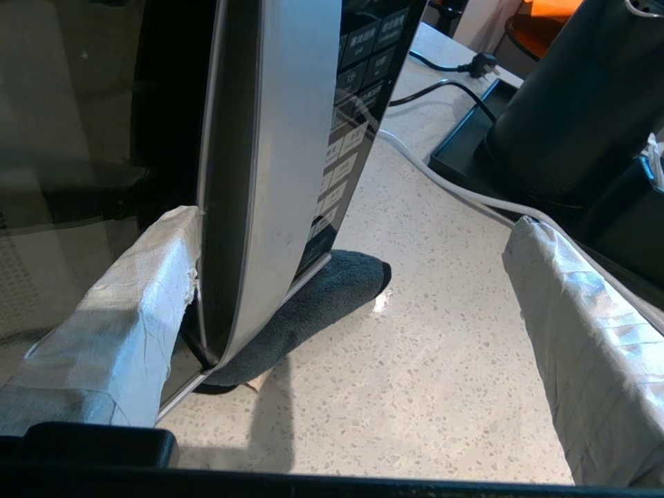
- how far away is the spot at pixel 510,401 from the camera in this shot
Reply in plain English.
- The picture puts the spot at pixel 510,401 at a depth of 0.310 meters.
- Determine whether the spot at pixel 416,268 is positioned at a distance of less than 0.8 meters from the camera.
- Yes
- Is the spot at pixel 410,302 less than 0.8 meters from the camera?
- Yes
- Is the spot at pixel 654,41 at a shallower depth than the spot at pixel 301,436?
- No
